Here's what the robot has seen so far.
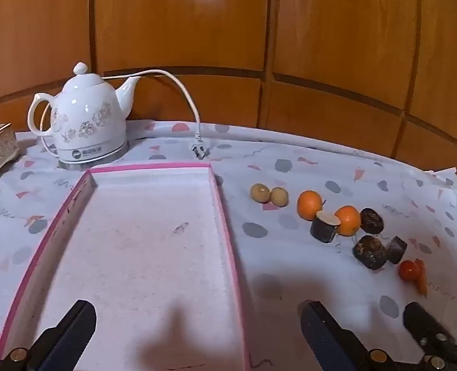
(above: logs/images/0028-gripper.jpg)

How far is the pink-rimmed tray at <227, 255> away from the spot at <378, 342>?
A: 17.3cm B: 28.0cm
A
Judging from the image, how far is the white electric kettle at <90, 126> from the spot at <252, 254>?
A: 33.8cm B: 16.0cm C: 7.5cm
A
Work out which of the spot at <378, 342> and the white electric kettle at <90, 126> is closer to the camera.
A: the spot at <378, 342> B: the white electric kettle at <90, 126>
A
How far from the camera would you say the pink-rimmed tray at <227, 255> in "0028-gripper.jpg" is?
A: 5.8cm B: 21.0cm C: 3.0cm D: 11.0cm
B
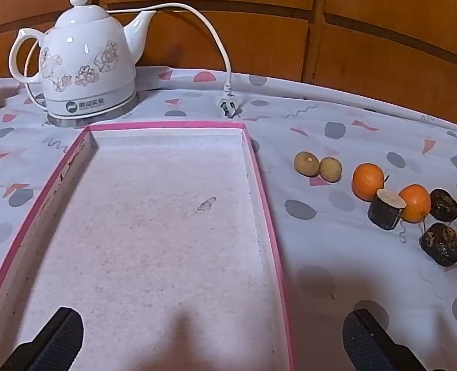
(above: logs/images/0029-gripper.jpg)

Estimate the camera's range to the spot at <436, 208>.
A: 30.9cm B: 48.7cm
A
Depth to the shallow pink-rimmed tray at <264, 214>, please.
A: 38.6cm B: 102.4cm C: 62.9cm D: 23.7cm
D
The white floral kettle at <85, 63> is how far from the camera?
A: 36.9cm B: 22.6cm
A
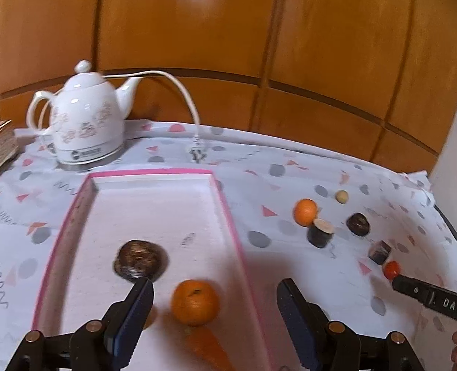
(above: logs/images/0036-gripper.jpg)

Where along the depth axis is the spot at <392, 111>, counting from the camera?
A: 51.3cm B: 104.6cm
A
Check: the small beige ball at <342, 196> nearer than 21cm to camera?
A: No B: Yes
A
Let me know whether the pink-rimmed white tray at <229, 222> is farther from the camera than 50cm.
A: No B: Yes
A
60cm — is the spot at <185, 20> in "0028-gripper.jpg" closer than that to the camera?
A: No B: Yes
B
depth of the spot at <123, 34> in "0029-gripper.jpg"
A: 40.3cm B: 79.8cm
A
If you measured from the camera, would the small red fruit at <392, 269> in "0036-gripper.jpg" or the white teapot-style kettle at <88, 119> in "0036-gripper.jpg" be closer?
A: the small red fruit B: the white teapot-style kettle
A
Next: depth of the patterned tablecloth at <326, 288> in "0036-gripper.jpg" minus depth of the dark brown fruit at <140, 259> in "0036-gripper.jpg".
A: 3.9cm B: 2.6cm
A
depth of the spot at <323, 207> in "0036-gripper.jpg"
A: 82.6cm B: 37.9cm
B
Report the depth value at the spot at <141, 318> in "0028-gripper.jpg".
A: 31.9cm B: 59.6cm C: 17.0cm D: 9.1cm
C
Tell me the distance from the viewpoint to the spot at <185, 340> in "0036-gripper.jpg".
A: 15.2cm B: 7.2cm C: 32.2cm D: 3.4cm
A
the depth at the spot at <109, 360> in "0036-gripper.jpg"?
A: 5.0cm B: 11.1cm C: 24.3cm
A
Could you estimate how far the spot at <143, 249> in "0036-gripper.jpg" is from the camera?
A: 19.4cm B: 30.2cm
A
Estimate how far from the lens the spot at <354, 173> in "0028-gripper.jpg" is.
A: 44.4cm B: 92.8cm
A
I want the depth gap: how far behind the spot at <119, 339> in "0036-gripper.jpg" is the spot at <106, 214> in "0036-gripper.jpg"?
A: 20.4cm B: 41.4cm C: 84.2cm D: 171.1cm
A
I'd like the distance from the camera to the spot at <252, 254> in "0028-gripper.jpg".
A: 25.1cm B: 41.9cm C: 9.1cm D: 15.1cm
A
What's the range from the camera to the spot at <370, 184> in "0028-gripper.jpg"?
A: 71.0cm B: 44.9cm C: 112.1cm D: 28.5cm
B
